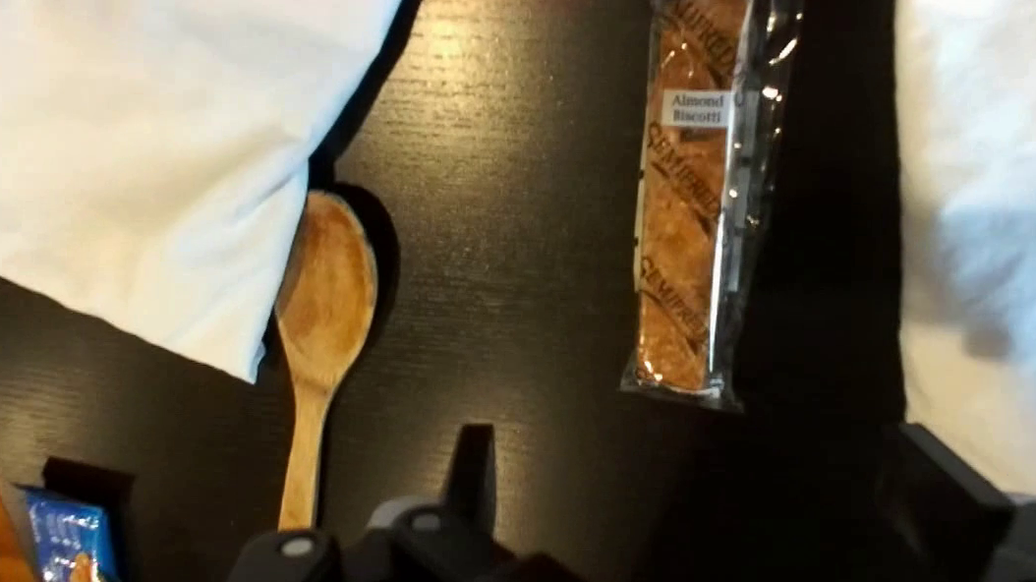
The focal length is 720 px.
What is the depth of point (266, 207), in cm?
26.3
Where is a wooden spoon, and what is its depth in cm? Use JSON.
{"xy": [325, 286], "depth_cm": 28.6}
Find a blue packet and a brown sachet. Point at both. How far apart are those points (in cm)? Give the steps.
Blue packet: at (81, 575), depth ~ 39.5 cm
Brown sachet: at (686, 225), depth ~ 23.0 cm
Difference across the image ~ 34.2 cm
Depth difference = 39.5 - 23.0 = 16.5 cm
Distance = sqrt(difference across the image**2 + depth difference**2) = sqrt(34.2**2 + 16.5**2) = 38.0 cm
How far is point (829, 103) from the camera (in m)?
0.221
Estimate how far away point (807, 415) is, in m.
0.271
